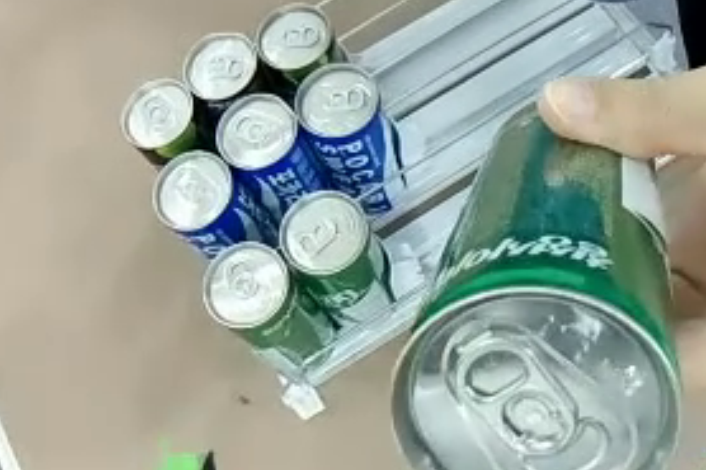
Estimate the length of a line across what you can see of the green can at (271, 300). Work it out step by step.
True span ≈ 4.2 cm
Edges: (239, 333), (291, 281)
Span in pixels = sqrt((291 - 239)^2 + (333 - 281)^2) = 74 px
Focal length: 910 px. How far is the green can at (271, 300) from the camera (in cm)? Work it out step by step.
Distance = focal length * true span / span in pixels = 910 * 4.2 / 74 = 51.6 cm
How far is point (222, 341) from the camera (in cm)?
65.1
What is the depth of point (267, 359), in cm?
58.3
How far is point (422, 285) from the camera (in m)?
0.641
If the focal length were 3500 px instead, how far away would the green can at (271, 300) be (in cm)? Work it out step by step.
Distance = focal length * true span / span in pixels = 3500 * 4.2 / 74 = 198.6 cm
